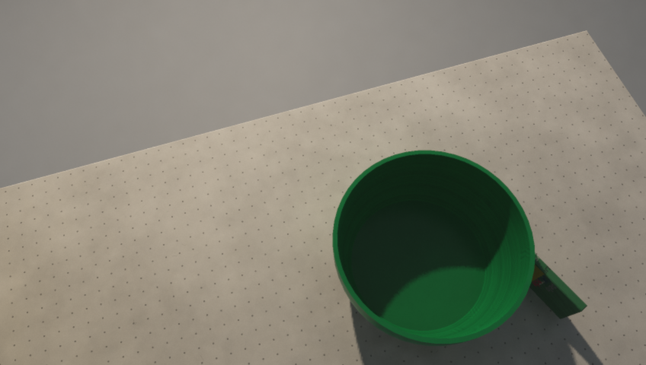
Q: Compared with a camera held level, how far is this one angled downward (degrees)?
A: 66 deg
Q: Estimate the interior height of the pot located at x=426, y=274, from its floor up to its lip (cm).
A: 8 centimeters
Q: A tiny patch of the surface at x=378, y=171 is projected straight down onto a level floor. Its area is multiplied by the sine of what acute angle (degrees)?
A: 2 deg
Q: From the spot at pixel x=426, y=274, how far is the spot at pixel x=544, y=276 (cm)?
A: 10 centimeters
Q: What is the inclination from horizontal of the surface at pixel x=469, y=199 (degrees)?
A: 75 deg
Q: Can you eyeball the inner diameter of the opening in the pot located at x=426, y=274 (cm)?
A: 16 centimeters
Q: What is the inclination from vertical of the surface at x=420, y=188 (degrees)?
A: 20 deg
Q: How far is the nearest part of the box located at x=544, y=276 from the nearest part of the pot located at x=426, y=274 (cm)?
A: 1 centimeter
